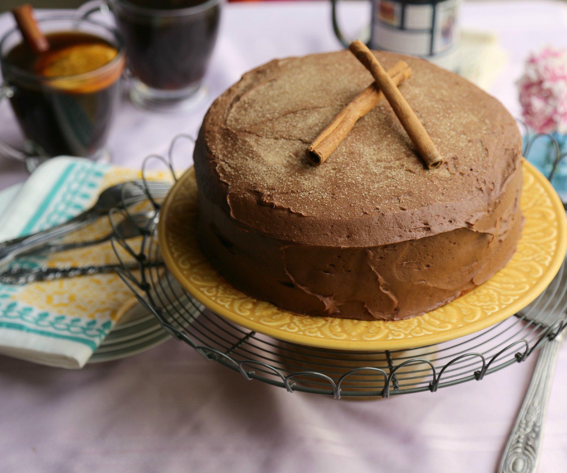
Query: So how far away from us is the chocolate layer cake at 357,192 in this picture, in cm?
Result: 53.8 centimeters.
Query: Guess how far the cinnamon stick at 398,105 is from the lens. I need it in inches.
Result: 22.1 inches.
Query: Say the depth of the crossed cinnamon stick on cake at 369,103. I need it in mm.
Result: 573 millimeters.
